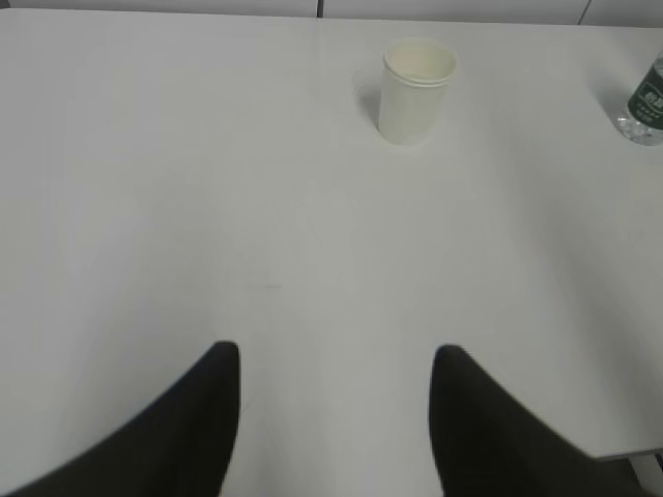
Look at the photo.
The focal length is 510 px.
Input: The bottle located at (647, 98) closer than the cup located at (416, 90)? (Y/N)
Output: N
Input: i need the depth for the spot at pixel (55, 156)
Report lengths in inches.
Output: 18.7 inches
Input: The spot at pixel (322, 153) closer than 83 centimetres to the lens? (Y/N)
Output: Y
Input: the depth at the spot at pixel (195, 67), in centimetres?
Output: 58.5 centimetres
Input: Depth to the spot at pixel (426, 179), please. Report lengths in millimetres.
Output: 505 millimetres
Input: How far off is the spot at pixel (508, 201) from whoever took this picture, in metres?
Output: 0.495 metres
